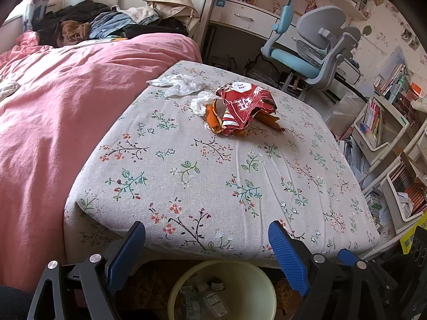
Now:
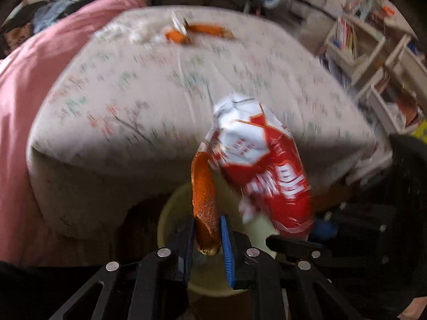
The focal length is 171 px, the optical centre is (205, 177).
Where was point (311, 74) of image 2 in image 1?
[340, 179]
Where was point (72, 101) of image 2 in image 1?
[129, 174]
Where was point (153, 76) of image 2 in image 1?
[214, 175]
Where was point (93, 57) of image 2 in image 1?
[151, 115]
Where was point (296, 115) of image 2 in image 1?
[320, 234]
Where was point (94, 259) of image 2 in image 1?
hidden
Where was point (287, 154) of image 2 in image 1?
hidden
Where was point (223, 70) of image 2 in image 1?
[272, 181]
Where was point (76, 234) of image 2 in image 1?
hidden
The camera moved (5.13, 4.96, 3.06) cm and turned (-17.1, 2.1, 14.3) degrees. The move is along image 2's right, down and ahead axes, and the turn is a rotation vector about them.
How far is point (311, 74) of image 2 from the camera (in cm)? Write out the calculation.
Match in image 1: (340, 179)
Lens distortion: too large to triangulate
Depth ≈ 22.6 cm
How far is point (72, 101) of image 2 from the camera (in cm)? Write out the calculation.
Match in image 1: (129, 174)
Lens distortion: too large to triangulate
Depth ≈ 12.7 cm
